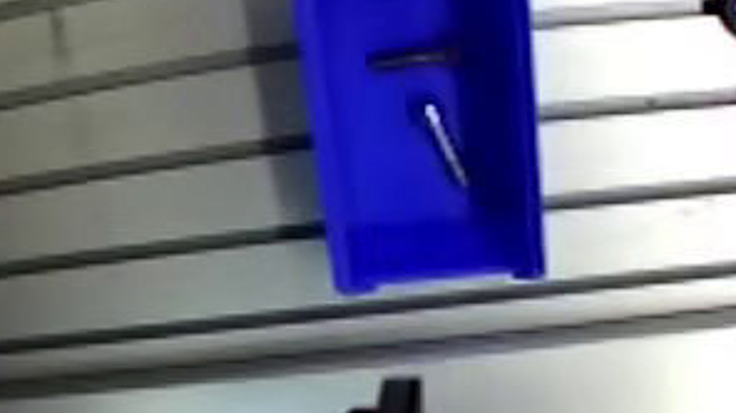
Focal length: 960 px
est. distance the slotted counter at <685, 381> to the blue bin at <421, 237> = 17.8cm.
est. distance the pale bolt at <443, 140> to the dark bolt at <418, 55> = 4.6cm.
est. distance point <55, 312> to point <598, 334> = 32.3cm.
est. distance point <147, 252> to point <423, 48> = 19.9cm.
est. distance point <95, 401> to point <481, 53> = 30.9cm.
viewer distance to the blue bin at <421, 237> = 50.7cm.
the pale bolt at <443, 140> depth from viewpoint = 49.3cm.
